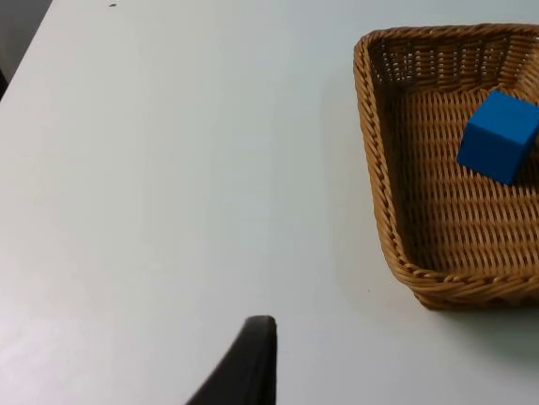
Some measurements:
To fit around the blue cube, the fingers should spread 5.4 cm.
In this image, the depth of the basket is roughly 43.9 cm.
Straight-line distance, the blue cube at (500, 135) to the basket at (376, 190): 11.9 cm.
